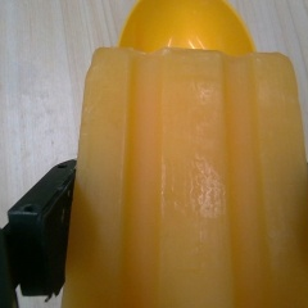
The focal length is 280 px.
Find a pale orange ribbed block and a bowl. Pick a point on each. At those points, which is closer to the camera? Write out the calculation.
Pale orange ribbed block: at (189, 186), depth ≈ 7.5 cm
Bowl: at (186, 25), depth ≈ 15.6 cm
Depths: 7.5 < 15.6
Answer: pale orange ribbed block
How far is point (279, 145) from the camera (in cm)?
7.9
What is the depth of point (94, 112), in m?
0.081
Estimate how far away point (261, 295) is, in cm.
7.0
